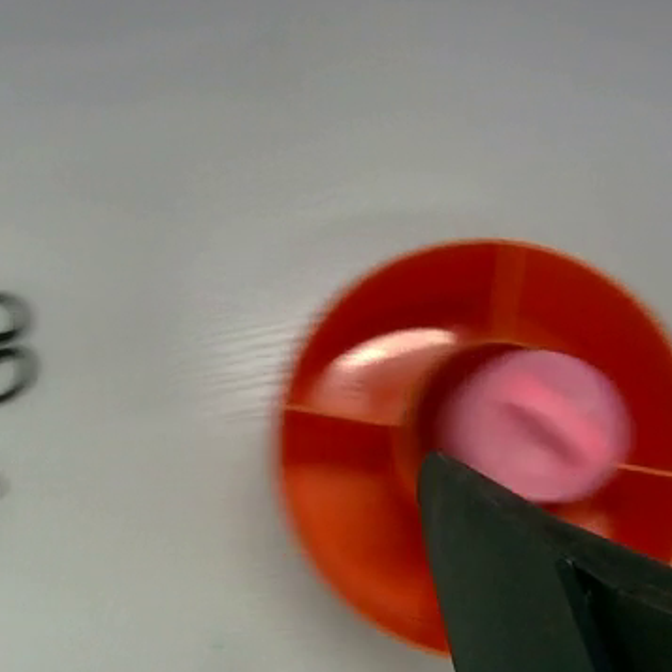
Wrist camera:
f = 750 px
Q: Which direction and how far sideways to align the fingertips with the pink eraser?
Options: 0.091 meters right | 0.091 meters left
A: 0.091 meters right
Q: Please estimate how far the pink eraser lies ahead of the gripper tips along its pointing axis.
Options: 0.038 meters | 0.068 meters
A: 0.038 meters
